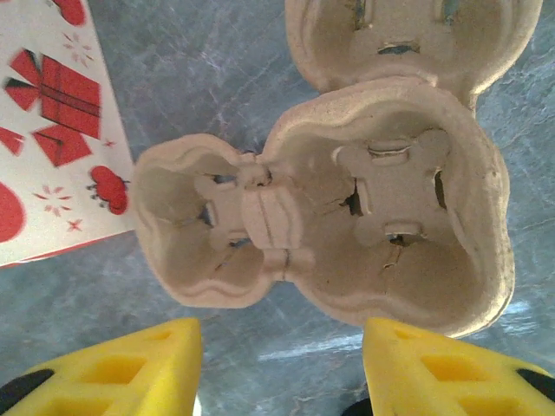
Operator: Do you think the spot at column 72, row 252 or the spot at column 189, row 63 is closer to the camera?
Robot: That would be the spot at column 189, row 63.
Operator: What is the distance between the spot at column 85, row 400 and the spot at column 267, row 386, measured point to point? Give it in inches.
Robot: Best guess: 9.3 in.
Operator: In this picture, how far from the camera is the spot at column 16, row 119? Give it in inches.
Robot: Its depth is about 7.8 in.
